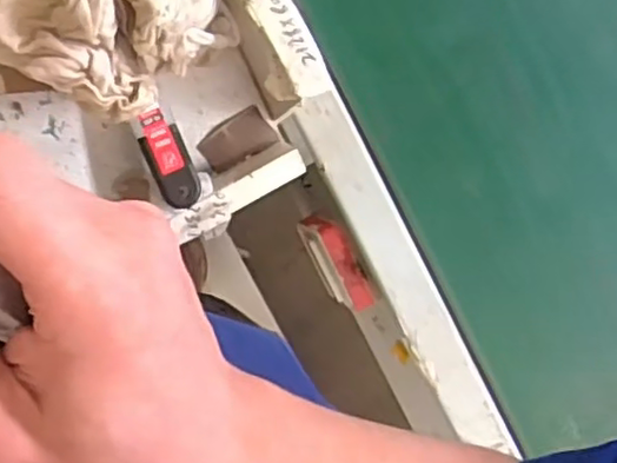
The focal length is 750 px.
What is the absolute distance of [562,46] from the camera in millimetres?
734

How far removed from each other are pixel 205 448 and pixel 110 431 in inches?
1.36

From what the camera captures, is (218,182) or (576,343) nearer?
(218,182)

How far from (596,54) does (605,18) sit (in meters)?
0.038

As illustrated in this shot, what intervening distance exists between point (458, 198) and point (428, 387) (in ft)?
0.593

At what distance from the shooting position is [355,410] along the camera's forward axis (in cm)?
155.3

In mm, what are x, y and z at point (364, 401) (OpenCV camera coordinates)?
(108, 335, 1526)

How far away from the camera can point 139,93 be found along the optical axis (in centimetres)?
40.4

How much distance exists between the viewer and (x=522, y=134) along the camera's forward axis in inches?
28.53

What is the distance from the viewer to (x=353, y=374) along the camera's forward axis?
1534 millimetres

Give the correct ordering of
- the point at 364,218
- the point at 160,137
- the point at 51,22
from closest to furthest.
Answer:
the point at 51,22 → the point at 160,137 → the point at 364,218

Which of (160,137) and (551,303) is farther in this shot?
(551,303)

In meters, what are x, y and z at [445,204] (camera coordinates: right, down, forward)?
(0.130, -0.027, 0.732)

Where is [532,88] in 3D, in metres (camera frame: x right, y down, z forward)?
(0.212, -0.136, 0.724)

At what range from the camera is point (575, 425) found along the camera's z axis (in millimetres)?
755

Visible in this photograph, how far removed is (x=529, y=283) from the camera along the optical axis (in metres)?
0.746

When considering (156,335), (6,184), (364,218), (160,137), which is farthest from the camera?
(364,218)

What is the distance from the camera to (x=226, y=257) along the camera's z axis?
56.49 inches

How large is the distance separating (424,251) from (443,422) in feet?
0.551

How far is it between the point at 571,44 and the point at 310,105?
0.263 meters

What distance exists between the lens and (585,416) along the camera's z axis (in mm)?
758

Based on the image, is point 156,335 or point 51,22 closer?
point 156,335

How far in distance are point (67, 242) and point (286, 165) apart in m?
0.315
